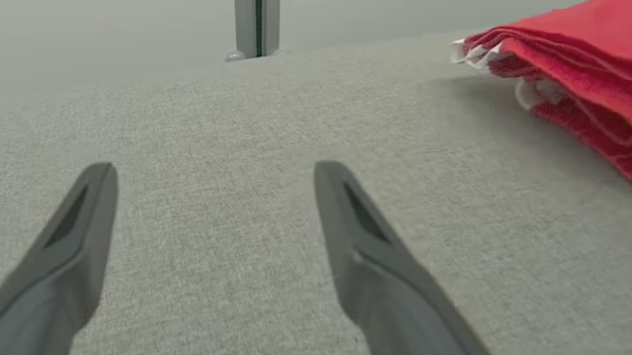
Prompt: What's the distance to the spot at pixel (x=299, y=225) from the camera position?
Response: 22.4 cm

Prompt: in the picture how much farther away the spot at pixel (x=10, y=28) is than the spot at pixel (x=171, y=146)
Response: 31.1 cm

Prompt: From the camera, how far is the spot at pixel (x=321, y=22)?
Response: 73.2 cm

